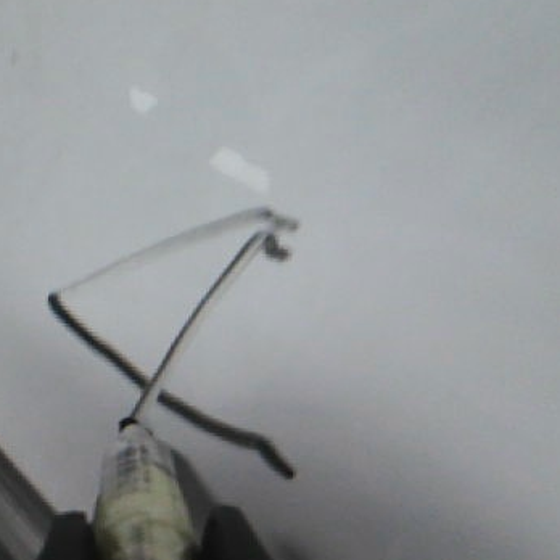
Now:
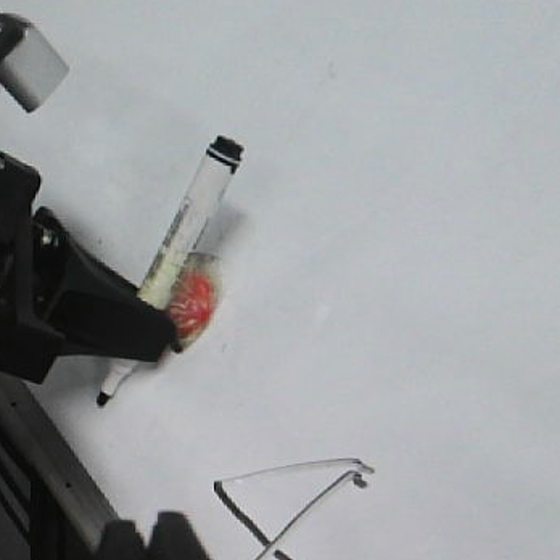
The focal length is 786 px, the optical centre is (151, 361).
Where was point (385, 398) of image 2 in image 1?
[300, 75]
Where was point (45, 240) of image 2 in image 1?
moved
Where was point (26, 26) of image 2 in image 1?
moved
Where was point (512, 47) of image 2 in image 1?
out of view
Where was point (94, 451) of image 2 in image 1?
out of view
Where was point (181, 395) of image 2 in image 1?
out of view
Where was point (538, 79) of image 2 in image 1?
out of view
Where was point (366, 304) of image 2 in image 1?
out of view
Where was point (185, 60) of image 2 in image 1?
out of view
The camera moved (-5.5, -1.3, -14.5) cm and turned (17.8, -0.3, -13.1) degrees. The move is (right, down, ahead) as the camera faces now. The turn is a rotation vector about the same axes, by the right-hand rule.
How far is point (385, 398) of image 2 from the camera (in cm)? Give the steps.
In image 1: (300, 75)
Lens distortion: small
Without the rotation = (300, 75) rotated by (-17.8, 0.3, 13.1) degrees = (327, 367)
Disparity in x = 327 - 385 = -58 px
Pixels from centre = 327 - 151 = 176 px
Depth = (focal length * move right - pixels from centre * move ahead) / disparity = (786 * (-5.5) - 176 * (-14.5)) / (-58) = (-4323 - (-2552)) / (-58) = -1771 / (-58) = 30.5 cm
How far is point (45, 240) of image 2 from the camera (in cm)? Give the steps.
In image 1: it moved, so can't triangulate
Depth: about 31.5 cm
